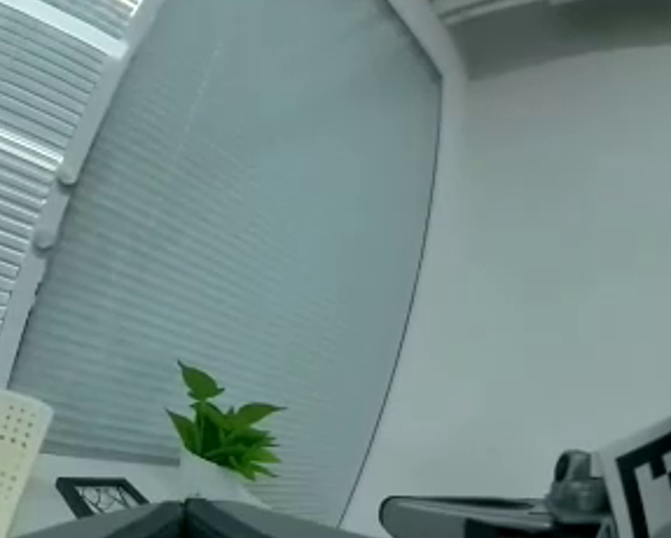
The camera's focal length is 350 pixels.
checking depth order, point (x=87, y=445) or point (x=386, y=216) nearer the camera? That's point (x=87, y=445).
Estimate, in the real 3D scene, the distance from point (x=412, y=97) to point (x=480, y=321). I'd say 816 millimeters.
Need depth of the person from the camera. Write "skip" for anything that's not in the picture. skip
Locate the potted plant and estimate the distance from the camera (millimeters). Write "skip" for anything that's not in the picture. (x=223, y=433), 443 millimeters
